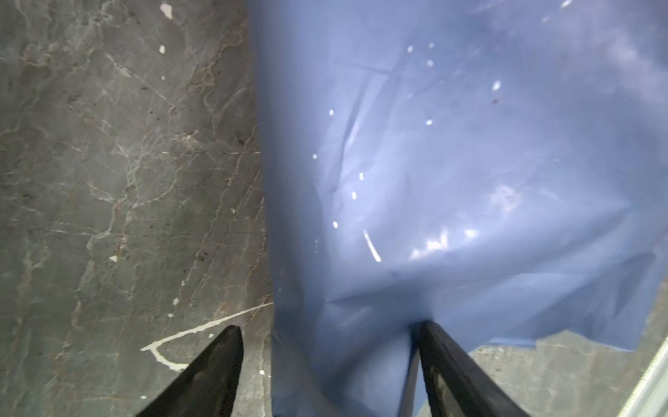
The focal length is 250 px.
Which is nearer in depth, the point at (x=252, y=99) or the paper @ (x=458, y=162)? paper @ (x=458, y=162)
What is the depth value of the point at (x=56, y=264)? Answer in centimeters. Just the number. 11.6
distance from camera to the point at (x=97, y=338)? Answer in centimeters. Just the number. 12.4
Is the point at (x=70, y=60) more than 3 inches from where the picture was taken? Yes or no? yes
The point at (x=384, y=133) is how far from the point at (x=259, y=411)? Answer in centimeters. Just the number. 16.2
